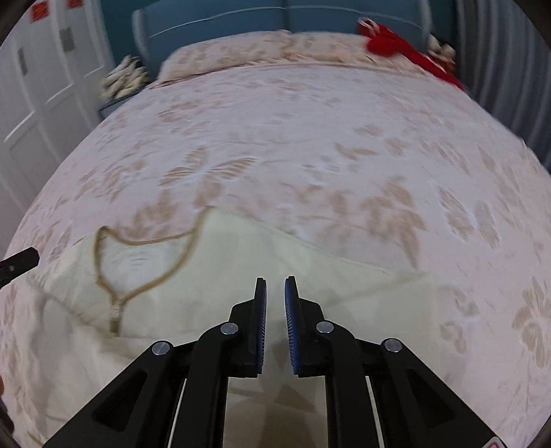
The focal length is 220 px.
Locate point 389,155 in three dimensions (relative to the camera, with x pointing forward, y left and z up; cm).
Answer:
(29.9, -17.5, 10.6)

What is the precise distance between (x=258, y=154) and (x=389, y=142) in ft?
0.73

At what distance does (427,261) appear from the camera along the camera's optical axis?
0.606 feet

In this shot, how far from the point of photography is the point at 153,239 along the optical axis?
237 millimetres

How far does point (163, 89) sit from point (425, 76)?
48.40 inches

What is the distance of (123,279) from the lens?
0.618 ft

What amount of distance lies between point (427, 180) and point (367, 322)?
0.23 metres

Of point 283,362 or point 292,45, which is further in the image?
point 292,45

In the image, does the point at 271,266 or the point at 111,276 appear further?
the point at 111,276

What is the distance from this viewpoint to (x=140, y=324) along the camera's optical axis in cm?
15.1

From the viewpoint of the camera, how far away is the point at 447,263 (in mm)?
180

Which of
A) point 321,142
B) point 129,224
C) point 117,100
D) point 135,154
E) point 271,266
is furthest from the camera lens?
point 117,100

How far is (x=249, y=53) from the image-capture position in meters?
0.78

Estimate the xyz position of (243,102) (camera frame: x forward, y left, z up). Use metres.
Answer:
(0.480, 0.078, 0.297)

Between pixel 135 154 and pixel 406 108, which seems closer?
pixel 135 154

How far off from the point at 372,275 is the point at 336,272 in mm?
31

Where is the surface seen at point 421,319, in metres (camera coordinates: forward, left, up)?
(0.144, -0.123, -0.079)

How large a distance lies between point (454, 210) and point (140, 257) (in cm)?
39.2

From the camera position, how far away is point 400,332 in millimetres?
136

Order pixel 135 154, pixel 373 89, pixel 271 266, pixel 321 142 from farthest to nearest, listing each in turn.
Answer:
pixel 373 89, pixel 135 154, pixel 321 142, pixel 271 266

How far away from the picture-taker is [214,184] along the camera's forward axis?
0.29 meters

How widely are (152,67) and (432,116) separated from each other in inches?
60.16

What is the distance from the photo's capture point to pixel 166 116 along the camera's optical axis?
507 millimetres
